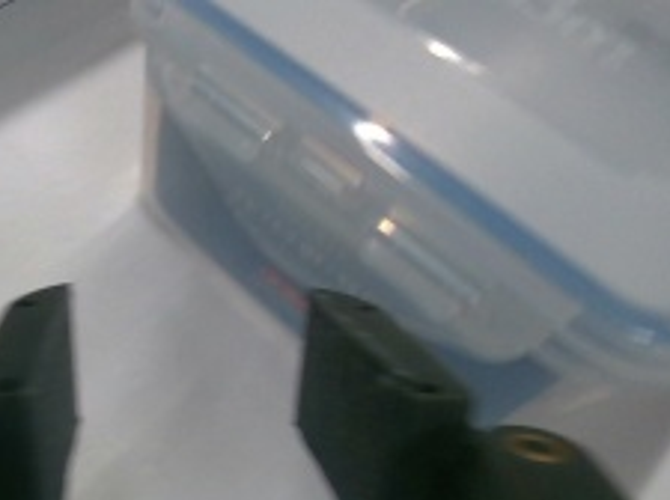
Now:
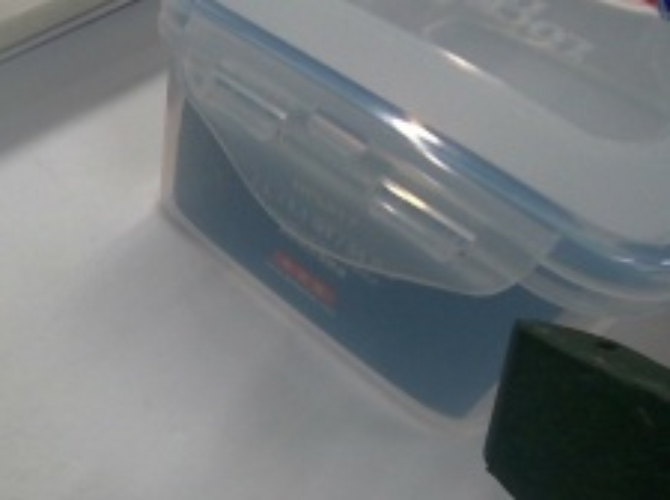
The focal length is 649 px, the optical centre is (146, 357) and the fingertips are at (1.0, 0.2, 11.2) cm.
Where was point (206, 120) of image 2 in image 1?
[185, 129]
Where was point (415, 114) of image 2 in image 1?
[416, 146]
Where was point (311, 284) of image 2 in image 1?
[300, 304]
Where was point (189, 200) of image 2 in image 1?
[170, 199]
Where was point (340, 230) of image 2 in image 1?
[329, 260]
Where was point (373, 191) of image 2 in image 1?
[366, 232]
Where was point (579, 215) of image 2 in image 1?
[598, 280]
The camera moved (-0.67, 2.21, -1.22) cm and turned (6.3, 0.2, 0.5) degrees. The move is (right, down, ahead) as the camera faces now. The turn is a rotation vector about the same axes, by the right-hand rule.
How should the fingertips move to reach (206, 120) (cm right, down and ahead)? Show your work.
Match in image 1: (185, 129)
Lens distortion: small
Without the rotation = (185, 129) rotated by (-6.3, -0.2, -0.5) degrees = (180, 206)
Disparity in y = 206 - 120 = 86 px
Pixels from centre = 206 - 357 = -151 px
Depth = (focal length * move down - pixels from centre * move ahead) / disparity = (649 * 2.21 - (-151) * (-1.22)) / 86 = (1434.29 - 184.22) / 86 = 1250.07 / 86 = 14.5 cm
Right of the camera = (x - centre x) * depth / focal length = (206 - 146) * 14.5 / 649 = 1.3 cm
Down from the camera = (y - centre y) * depth / focal length = (120 - 357) * 14.5 / 649 = -5.3 cm
From the fingertips = (right, down, depth) - fingertips = (1.3, -5.3, 14.5) - (1.0, 0.2, 11.2) = (0.3, -5.5, 3.3) cm
Would the fingertips close on that exact spot? no
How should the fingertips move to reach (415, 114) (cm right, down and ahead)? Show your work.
Match in image 1: (416, 146)
Lens distortion: small
Without the rotation = (416, 146) rotated by (-6.3, -0.2, -0.5) degrees = (404, 220)
Disparity in y = 220 - 114 = 106 px
Pixels from centre = 220 - 357 = -137 px
Depth = (focal length * move down - pixels from centre * move ahead) / disparity = (649 * 2.21 - (-137) * (-1.22)) / 106 = (1434.29 - 167.14) / 106 = 1267.15 / 106 = 12.0 cm
Right of the camera = (x - centre x) * depth / focal length = (415 - 146) * 12.0 / 649 = 5.0 cm
Down from the camera = (y - centre y) * depth / focal length = (114 - 357) * 12.0 / 649 = -4.5 cm
From the fingertips = (right, down, depth) - fingertips = (5.0, -4.5, 12.0) - (1.0, 0.2, 11.2) = (4.0, -4.7, 0.8) cm
Would the fingertips close on that exact spot? no
